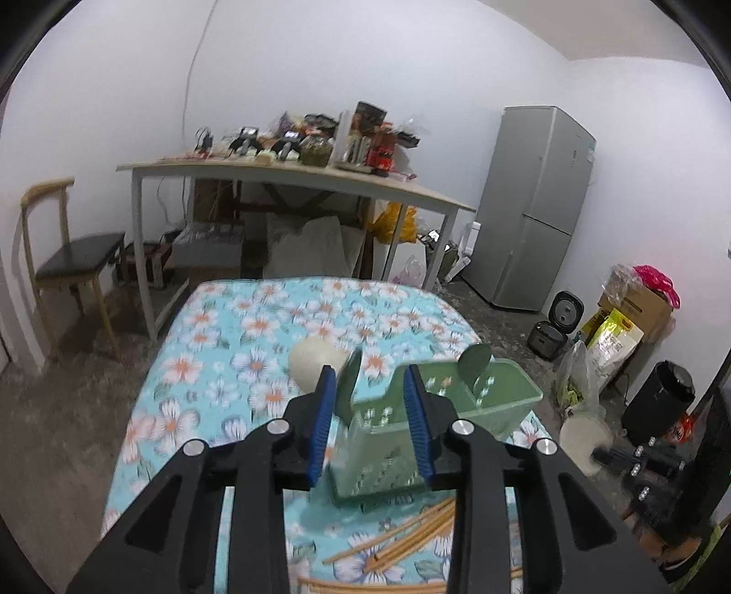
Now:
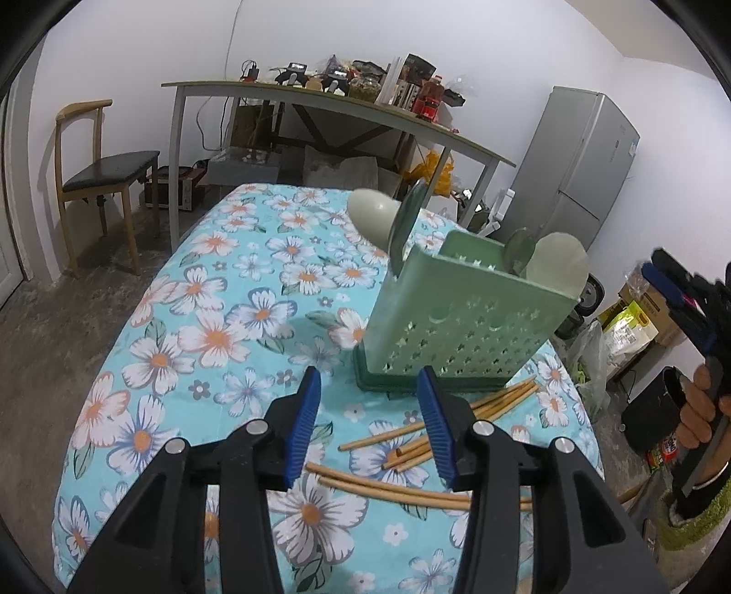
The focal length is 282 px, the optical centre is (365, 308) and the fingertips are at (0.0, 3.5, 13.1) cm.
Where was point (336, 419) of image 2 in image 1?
[317, 538]
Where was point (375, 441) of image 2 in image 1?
[354, 551]
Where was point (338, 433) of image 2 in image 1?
[321, 550]
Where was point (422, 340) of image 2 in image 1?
[383, 471]
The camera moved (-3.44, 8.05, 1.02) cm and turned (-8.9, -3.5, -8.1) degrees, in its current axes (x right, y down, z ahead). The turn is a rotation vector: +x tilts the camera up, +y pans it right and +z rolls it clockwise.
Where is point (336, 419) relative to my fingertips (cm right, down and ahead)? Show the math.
Same point in image 1: (317, 538)
Lens distortion: too large to triangulate
Estimated depth ~ 21.0 cm
Right of the camera ~ -2.3 cm
Down from the camera ~ 8.8 cm
From the fingertips = (right, down, depth) - fingertips = (-2.3, 8.8, 21.0) - (0.0, 3.5, 13.1) = (-2.3, 5.3, 7.9) cm
Would the fingertips close on that exact spot? no
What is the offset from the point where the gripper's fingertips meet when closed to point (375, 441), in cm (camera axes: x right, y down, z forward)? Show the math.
Same point in image 1: (354, 551)
Lens distortion: too large to triangulate
Estimated depth ~ 20.2 cm
Right of the camera ~ 0.8 cm
Down from the camera ~ 10.4 cm
From the fingertips = (right, down, depth) - fingertips = (0.8, 10.4, 20.2) - (0.0, 3.5, 13.1) = (0.8, 6.9, 7.1) cm
Would the fingertips close on that exact spot? no
